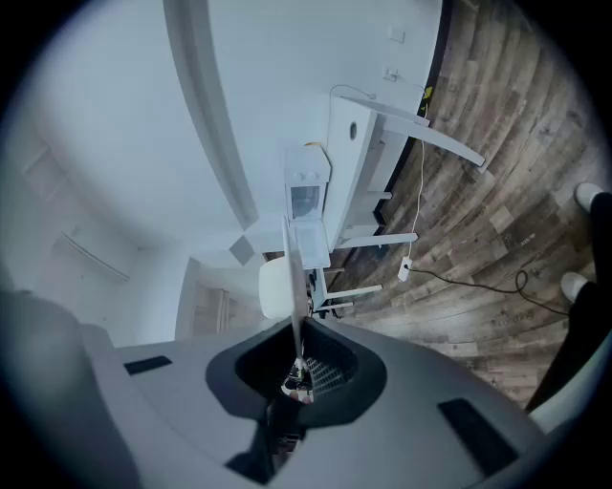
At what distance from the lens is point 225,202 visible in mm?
1028

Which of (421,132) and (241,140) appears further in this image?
(241,140)

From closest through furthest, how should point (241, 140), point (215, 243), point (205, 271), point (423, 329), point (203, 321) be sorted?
point (241, 140) → point (423, 329) → point (215, 243) → point (205, 271) → point (203, 321)

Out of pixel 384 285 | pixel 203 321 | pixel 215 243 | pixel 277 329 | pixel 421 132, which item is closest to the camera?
pixel 277 329

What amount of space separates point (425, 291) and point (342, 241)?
824 mm

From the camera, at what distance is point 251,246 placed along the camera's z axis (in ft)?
5.099

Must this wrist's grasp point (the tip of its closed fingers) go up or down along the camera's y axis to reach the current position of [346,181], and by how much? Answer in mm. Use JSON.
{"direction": "up", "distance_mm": 313}

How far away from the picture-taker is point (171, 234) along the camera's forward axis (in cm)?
121.8

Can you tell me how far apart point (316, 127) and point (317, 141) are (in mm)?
100

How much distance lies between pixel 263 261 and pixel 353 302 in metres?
1.726

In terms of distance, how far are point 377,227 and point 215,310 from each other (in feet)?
12.456

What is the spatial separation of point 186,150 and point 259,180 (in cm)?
56.8

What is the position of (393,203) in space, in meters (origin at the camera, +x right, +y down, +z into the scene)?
(0.875, -0.409, 1.286)

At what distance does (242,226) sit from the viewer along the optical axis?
4.321 feet

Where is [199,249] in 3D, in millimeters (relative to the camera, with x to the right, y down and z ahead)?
(-1079, 50, 1273)

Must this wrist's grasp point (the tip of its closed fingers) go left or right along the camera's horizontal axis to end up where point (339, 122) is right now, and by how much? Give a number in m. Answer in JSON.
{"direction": "right", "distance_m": 0.157}

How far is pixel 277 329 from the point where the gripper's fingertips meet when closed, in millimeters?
23

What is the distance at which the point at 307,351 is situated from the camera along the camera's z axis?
0.319 ft

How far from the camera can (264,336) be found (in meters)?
0.076

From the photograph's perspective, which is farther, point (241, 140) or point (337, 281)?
point (337, 281)

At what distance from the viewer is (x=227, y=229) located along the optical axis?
1.301 meters

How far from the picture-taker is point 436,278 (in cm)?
84.3

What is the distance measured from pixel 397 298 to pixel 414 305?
24.8 cm

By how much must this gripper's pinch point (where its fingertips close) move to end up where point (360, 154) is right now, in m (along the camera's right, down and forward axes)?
(0.191, -0.356, 0.312)

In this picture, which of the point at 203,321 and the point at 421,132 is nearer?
the point at 421,132

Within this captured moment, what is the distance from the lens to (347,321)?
274.8 centimetres

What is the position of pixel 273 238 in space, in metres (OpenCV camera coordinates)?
(-0.327, -0.067, 1.459)
